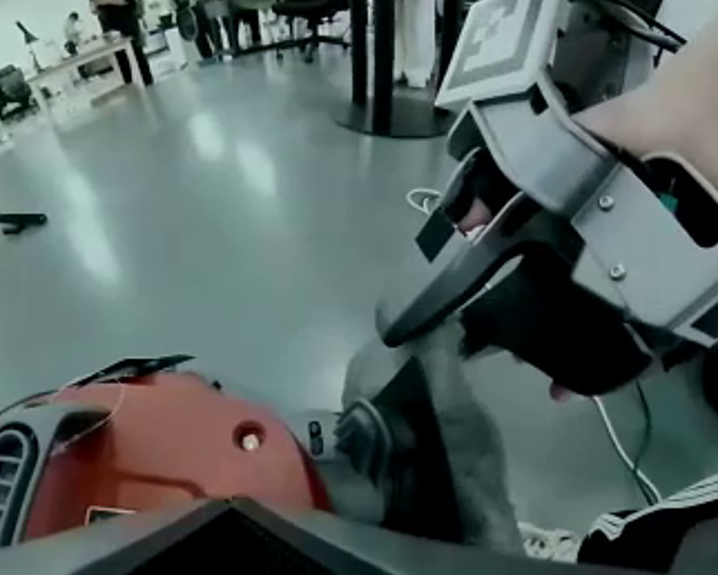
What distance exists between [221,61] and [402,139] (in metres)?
2.777

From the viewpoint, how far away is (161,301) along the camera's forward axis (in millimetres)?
730

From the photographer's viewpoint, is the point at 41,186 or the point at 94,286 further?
the point at 41,186

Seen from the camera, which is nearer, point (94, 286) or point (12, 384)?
point (12, 384)

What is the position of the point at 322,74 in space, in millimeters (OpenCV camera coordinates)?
(-171, -1536, 2328)

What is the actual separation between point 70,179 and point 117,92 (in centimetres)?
217.0

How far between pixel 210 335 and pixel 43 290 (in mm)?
620

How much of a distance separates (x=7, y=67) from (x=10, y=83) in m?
0.363

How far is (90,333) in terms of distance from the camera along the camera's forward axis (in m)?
0.637

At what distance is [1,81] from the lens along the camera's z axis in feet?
12.375

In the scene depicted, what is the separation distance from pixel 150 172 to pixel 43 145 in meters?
1.558

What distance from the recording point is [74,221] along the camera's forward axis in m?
0.973

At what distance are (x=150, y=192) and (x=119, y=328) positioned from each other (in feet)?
2.258

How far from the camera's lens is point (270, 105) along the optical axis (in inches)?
70.88

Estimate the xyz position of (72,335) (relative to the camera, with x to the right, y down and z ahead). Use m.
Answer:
(-0.691, 0.103, 0.623)

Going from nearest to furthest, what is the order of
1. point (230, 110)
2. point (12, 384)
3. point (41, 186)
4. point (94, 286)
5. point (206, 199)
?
point (12, 384), point (94, 286), point (206, 199), point (41, 186), point (230, 110)

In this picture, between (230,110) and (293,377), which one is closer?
(293,377)

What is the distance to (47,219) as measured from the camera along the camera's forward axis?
99.0 cm

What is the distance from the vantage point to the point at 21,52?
398.2 centimetres

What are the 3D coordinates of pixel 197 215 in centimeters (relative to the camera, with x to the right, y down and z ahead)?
(-49.9, -24.9, 99.8)

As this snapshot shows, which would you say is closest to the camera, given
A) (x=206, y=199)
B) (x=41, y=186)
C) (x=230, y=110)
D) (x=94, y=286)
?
(x=94, y=286)

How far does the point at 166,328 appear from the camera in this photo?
0.673 meters

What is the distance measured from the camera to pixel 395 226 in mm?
1001
